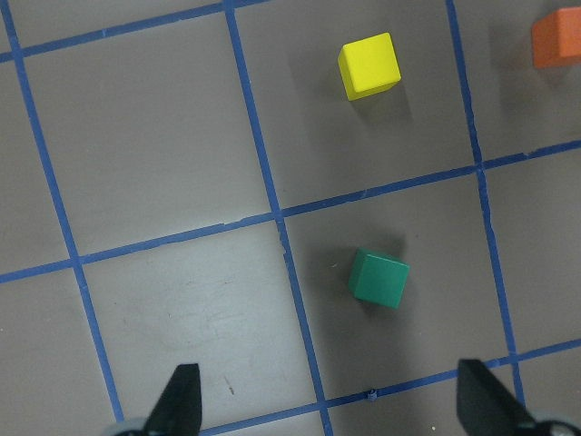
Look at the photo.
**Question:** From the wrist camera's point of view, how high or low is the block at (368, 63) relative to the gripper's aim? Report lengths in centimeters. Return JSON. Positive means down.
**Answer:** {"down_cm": -18.5}

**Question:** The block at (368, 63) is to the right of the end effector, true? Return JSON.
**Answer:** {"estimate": true}

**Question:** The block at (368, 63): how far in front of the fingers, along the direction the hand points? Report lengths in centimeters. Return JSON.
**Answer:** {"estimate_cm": 29.2}

